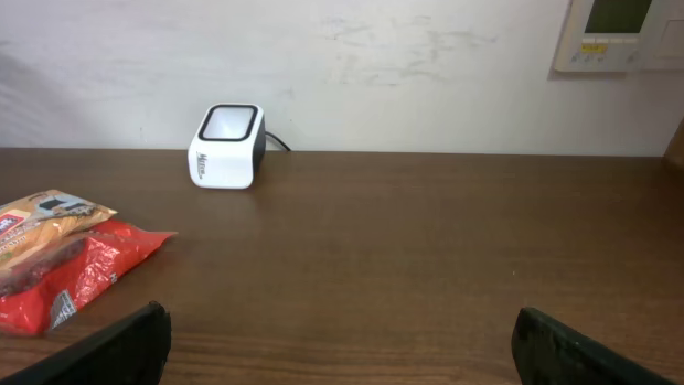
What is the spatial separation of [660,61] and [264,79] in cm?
62.3

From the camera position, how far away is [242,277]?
0.351 m

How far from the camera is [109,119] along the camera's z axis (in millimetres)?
616

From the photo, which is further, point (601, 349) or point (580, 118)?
point (580, 118)

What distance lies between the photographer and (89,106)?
604 mm

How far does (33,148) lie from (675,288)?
93.8 cm

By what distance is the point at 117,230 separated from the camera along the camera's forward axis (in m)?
0.369

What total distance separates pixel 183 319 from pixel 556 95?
0.624 m

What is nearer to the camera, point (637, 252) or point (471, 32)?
point (637, 252)

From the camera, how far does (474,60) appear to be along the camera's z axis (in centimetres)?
56.0

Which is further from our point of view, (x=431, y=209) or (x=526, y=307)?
(x=431, y=209)

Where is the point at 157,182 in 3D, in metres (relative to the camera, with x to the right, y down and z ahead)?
(-0.272, -0.015, 0.525)

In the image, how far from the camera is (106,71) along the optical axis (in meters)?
0.575

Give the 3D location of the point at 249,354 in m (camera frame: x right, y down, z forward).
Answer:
(-0.071, 0.126, 0.276)

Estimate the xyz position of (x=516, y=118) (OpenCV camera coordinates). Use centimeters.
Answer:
(29.7, -12.5, 60.5)

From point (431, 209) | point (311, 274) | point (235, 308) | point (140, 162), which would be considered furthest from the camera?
point (140, 162)

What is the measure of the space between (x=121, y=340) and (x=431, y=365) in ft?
0.812

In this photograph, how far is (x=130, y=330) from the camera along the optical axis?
3.06 inches

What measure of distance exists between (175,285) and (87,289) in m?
0.072

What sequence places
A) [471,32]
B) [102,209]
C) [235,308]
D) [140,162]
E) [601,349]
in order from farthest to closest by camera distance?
1. [140,162]
2. [471,32]
3. [102,209]
4. [235,308]
5. [601,349]

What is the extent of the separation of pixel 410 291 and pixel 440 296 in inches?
1.08

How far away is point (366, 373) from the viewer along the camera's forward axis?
0.865 feet

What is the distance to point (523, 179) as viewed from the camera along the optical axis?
0.546 meters
